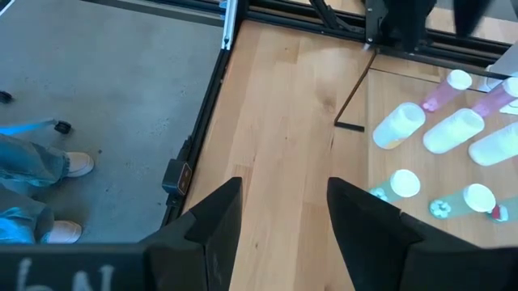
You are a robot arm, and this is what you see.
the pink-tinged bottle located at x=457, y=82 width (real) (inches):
1.0
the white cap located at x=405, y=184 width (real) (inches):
1.2
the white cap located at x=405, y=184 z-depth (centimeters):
25.1
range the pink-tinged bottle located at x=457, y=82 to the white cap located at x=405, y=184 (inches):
6.6
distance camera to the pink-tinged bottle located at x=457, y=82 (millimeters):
316
